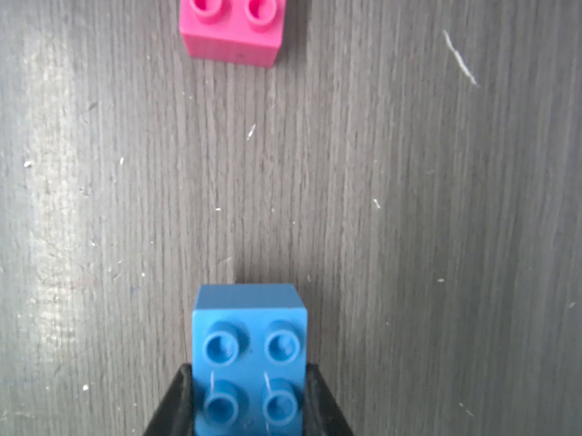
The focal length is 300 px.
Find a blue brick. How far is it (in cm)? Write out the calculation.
Pixel: (250, 320)
Opposite edges: (193, 378), (304, 378)
Size in the image = 304 − 193 = 111 px
Actual size ≈ 2.8 cm
Depth = focal length × actual size / size in the image = 300 × 2.8 / 111 = 7.6 cm
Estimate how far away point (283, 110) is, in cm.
11.2
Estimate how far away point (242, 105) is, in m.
0.111
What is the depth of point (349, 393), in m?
0.126
